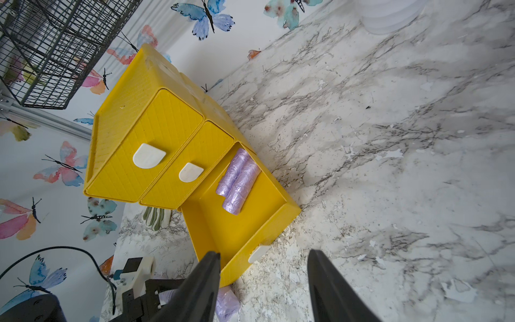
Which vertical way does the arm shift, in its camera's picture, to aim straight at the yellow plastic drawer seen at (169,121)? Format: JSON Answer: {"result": "up"}
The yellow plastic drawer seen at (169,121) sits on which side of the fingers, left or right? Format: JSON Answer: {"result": "left"}
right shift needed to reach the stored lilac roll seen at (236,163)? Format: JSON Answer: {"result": false}
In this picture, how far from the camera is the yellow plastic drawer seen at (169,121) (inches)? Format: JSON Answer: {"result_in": 9.7}
